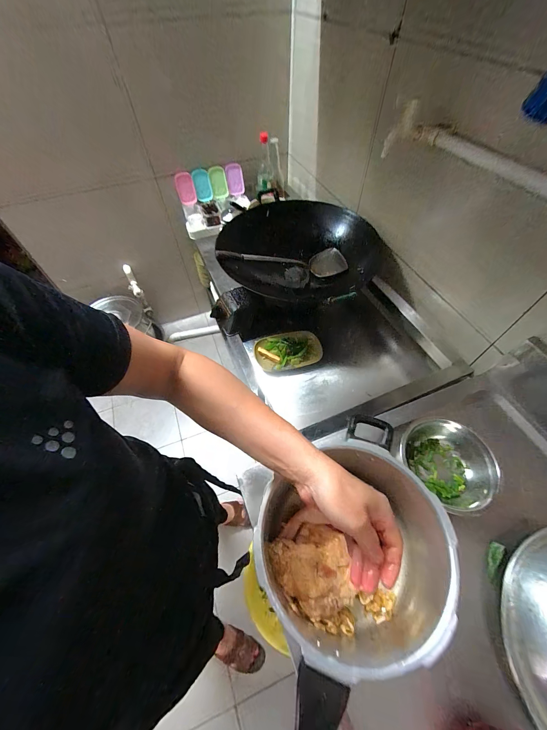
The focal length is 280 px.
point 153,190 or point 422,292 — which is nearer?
point 422,292

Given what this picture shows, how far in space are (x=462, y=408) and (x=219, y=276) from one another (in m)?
1.021

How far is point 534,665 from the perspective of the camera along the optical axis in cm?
37.1

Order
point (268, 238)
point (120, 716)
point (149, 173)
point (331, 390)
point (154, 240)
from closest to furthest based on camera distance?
point (120, 716), point (331, 390), point (268, 238), point (149, 173), point (154, 240)

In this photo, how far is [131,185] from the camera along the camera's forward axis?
1.321m

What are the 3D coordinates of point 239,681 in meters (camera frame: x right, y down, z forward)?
(-0.115, 1.081, 0.946)

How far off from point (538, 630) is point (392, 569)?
0.311 metres

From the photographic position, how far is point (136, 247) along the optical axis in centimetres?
153.3

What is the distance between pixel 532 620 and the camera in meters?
0.388

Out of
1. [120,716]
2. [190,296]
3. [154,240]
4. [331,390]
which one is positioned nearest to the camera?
[120,716]

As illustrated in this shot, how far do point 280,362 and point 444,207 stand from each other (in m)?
0.621

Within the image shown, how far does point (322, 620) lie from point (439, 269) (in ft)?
3.029

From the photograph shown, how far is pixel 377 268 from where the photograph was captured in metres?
0.930

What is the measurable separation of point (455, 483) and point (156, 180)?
61.22 inches

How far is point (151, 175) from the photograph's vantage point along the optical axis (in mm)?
1254

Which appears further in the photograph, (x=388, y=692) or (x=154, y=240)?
(x=154, y=240)

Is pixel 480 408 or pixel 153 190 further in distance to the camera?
pixel 153 190

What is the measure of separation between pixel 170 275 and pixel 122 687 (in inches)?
65.14

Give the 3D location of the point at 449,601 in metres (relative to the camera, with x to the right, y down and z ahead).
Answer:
(0.194, 0.261, 0.304)

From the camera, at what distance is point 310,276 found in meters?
0.896

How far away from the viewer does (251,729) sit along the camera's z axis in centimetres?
90.7

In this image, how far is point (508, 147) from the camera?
0.509 meters

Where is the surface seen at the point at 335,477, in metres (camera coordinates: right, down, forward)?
(0.062, 0.113, 0.278)
